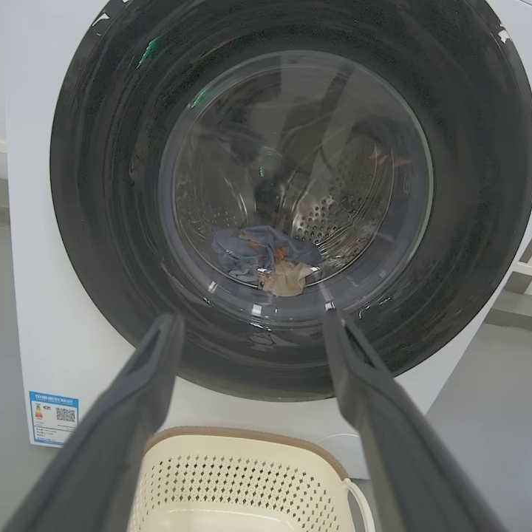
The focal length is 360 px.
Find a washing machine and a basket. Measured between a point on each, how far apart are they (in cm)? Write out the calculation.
Washing machine: pixel (355, 128), depth ~ 37.4 cm
Basket: pixel (230, 479), depth ~ 51.1 cm
Offset in the image plane ~ 47.6 cm
Depth offset = 51.1 - 37.4 = 13.7 cm
Straight-line distance = sqrt(offset in the image plane**2 + depth offset**2) = sqrt(47.6**2 + 13.7**2) = 49.5 cm
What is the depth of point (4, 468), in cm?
49.9
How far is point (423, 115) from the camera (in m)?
0.331
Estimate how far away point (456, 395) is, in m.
0.842
